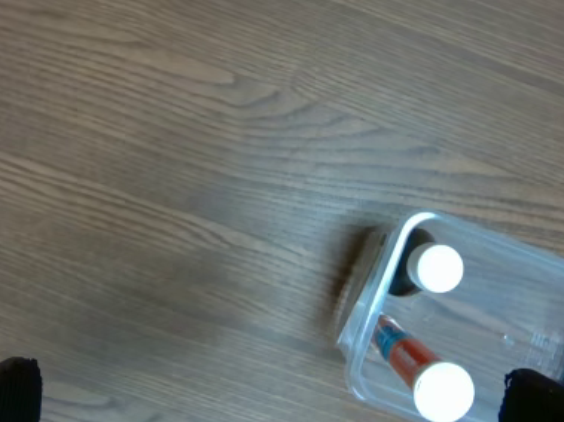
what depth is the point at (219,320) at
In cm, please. 39.6 cm
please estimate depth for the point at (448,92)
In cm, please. 42.3 cm
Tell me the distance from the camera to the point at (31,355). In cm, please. 37.8 cm
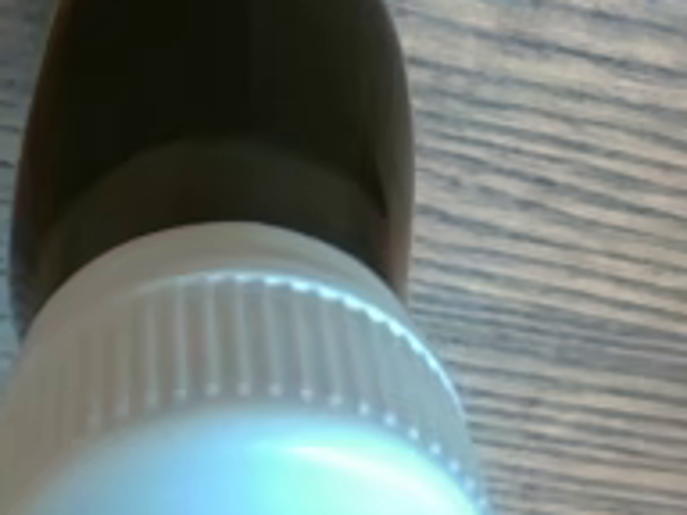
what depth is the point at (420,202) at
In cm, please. 17.5 cm
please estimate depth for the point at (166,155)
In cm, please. 7.7 cm
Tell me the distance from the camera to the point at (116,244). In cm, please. 7.2 cm
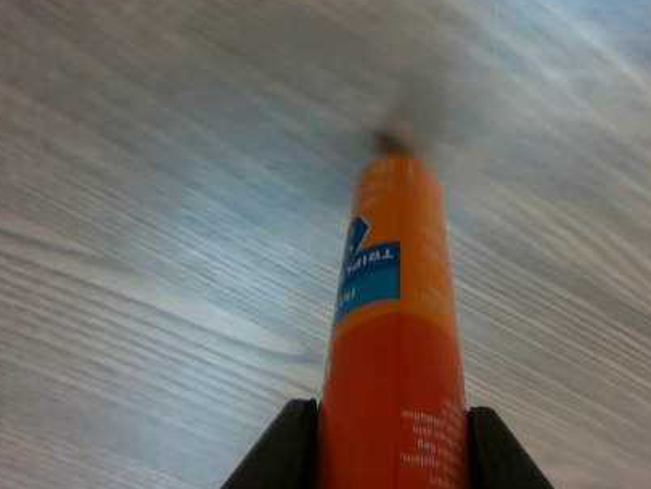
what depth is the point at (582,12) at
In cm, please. 14.5 cm
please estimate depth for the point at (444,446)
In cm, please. 7.7 cm
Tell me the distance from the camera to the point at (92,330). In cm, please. 23.5 cm
